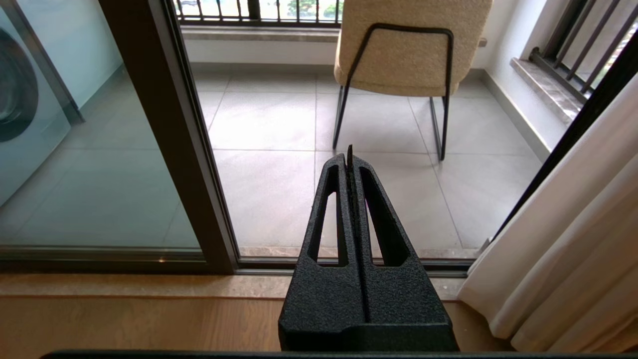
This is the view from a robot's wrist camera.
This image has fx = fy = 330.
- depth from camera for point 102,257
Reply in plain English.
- The camera's distance to point 102,257 comes out to 1.11 meters.
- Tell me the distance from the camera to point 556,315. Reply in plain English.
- The depth of point 556,315 is 0.76 meters.
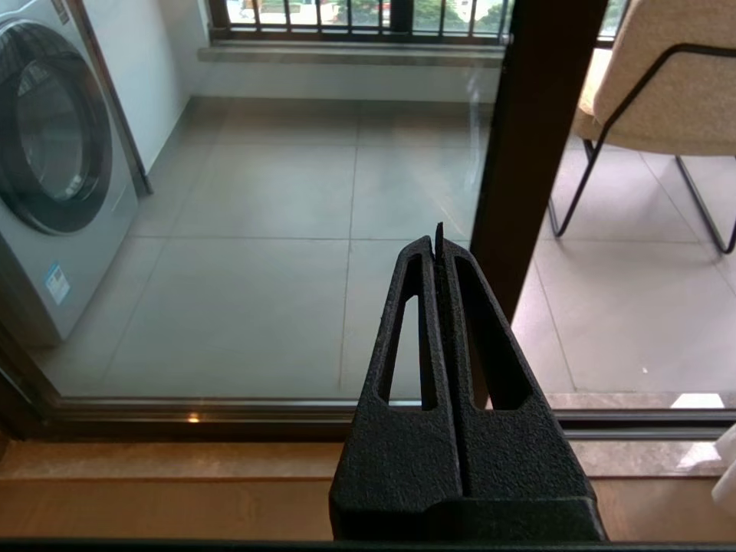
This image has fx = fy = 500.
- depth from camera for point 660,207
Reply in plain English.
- The camera's distance to point 660,207 comes out to 1.84 meters.
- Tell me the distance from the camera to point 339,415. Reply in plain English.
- The depth of point 339,415 is 1.07 meters.
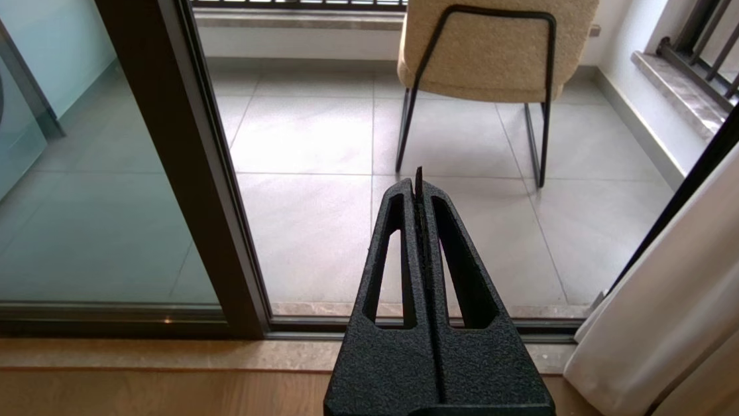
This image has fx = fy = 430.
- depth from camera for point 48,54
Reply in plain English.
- The camera's distance to point 48,54 comes out to 0.63 meters.
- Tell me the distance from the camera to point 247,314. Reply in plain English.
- The depth of point 247,314 is 1.08 meters.
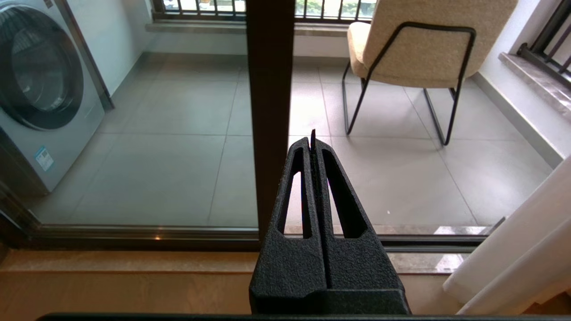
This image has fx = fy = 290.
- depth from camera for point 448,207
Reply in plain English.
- The camera's distance to point 448,207 comes out to 1.38 meters.
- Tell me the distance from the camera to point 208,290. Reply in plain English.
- The depth of point 208,290 is 1.05 meters.
